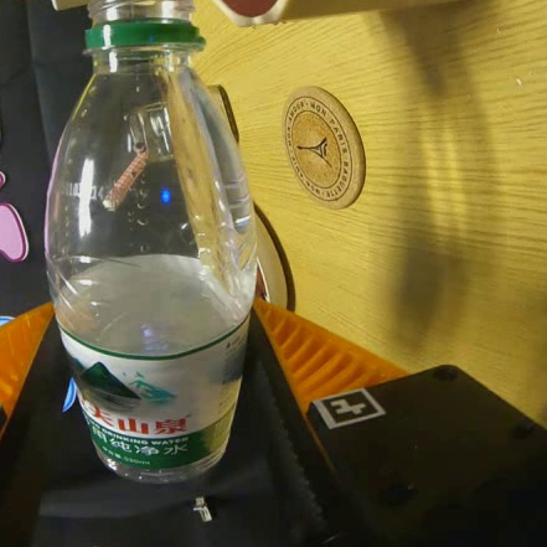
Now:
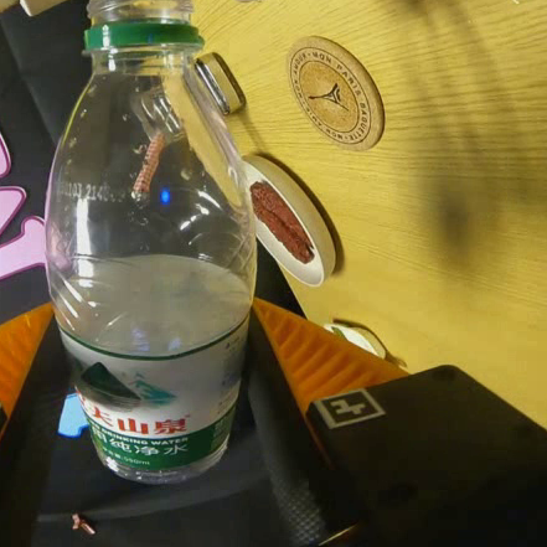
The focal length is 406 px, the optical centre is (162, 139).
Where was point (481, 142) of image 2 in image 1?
[453, 220]
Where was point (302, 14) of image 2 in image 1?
[309, 62]
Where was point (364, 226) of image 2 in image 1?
[320, 284]
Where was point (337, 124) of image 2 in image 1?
[318, 178]
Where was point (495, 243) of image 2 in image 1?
[443, 323]
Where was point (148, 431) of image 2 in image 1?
moved
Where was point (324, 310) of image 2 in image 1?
hidden
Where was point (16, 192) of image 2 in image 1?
out of view
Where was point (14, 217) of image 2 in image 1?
out of view
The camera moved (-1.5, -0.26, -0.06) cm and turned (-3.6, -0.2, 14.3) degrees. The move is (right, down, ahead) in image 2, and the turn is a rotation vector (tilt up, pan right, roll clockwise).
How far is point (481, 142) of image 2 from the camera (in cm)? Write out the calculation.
Match in image 1: (453, 220)
Lens distortion: too large to triangulate
Depth by eye ≈ 17.2 cm
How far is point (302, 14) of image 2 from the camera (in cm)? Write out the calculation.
Match in image 1: (309, 62)
Lens distortion: too large to triangulate
Depth by eye ≈ 26.5 cm
